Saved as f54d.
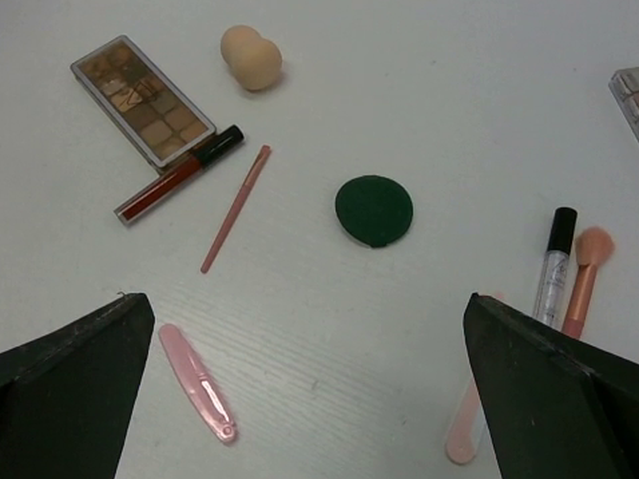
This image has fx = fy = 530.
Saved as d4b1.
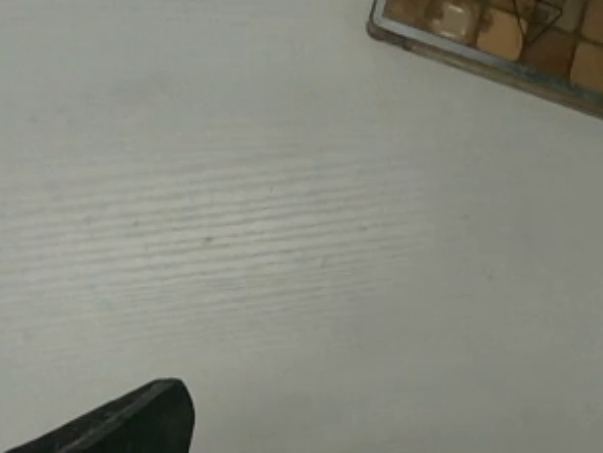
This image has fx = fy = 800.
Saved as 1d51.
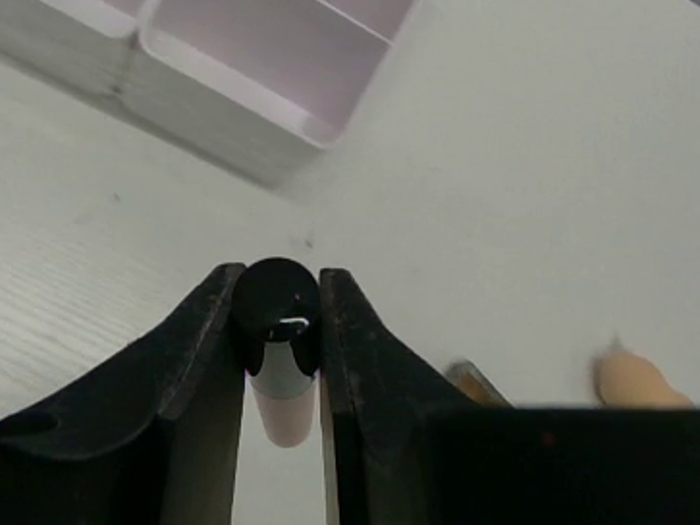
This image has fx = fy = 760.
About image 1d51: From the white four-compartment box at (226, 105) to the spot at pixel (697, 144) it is 337 millimetres.
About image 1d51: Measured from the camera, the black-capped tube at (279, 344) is 117 millimetres away.
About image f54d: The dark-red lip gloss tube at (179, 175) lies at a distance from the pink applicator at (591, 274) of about 273 millimetres.
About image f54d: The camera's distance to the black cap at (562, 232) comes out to 338 millimetres.
